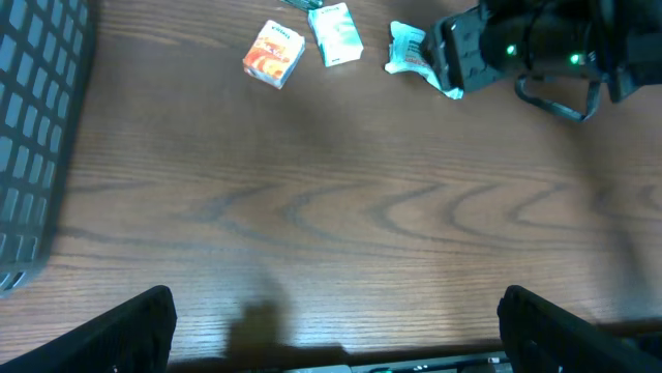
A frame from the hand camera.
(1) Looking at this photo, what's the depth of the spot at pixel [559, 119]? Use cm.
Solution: Roughly 51.1 cm
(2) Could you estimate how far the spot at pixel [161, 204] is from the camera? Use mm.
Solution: Roughly 382 mm
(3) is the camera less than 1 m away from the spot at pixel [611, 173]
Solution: Yes
